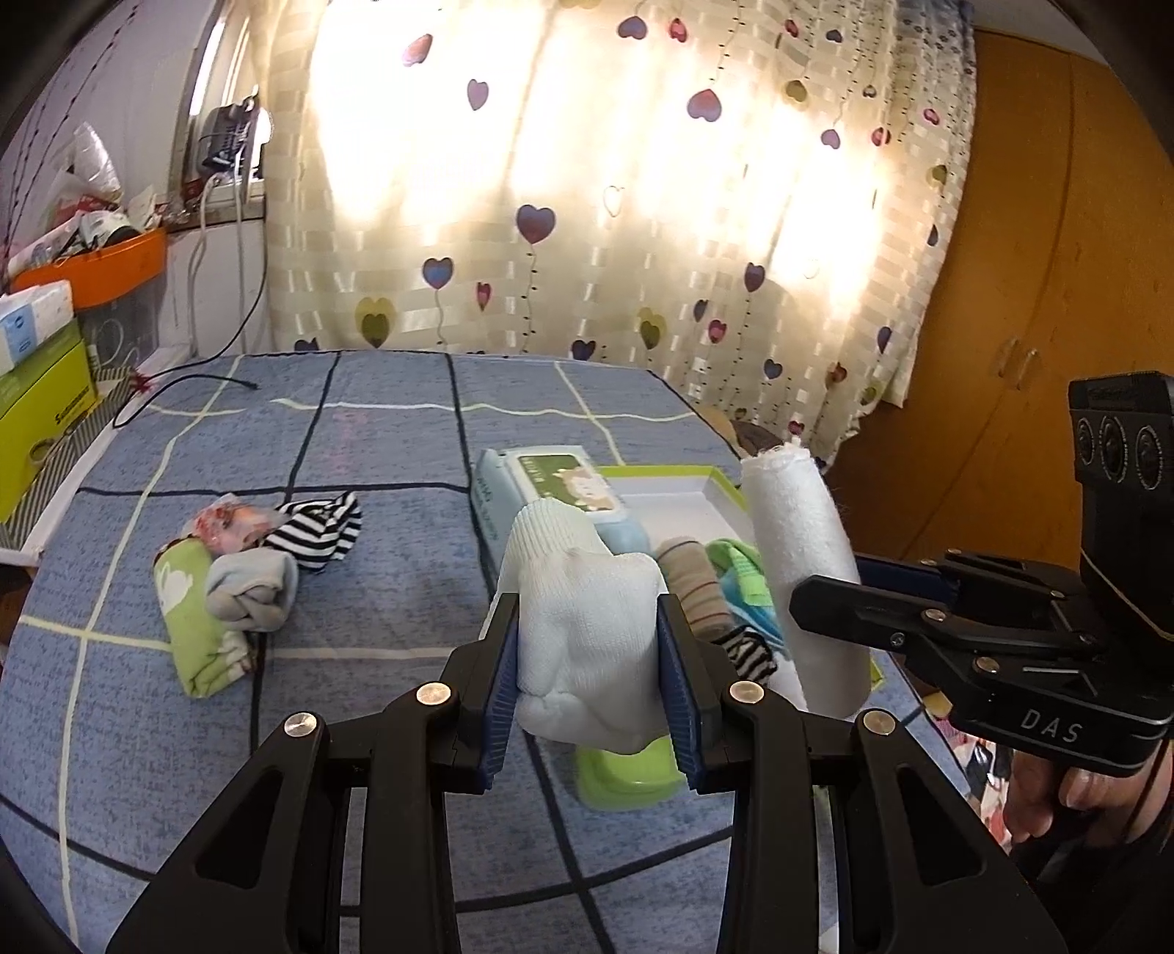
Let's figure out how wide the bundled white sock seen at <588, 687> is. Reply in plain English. Somewhere near 33 mm.
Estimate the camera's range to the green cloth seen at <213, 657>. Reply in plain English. Roughly 179 mm.
